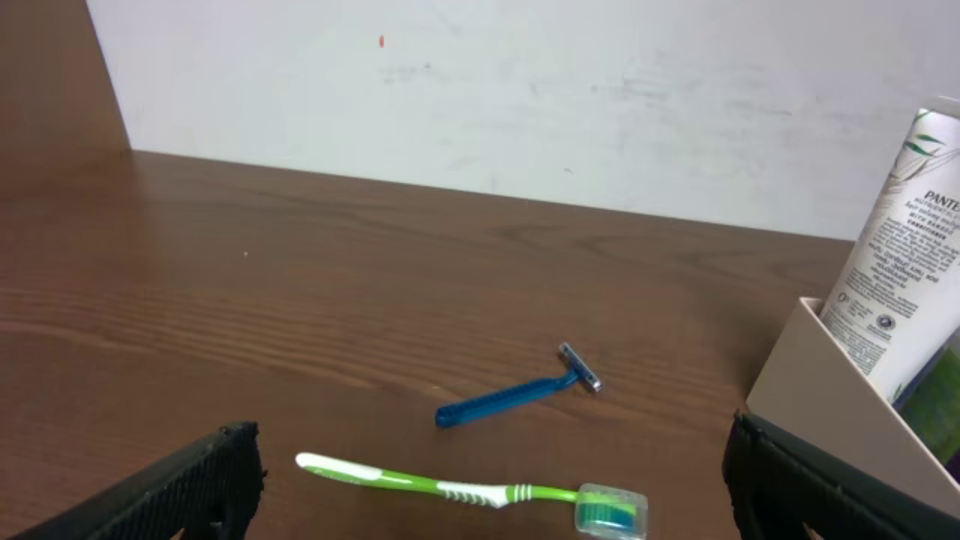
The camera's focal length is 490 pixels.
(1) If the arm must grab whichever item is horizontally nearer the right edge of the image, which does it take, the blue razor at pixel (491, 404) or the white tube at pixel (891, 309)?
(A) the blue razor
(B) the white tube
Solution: (B)
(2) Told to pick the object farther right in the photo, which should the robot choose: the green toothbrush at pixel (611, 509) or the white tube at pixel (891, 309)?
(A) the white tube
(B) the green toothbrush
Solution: (A)
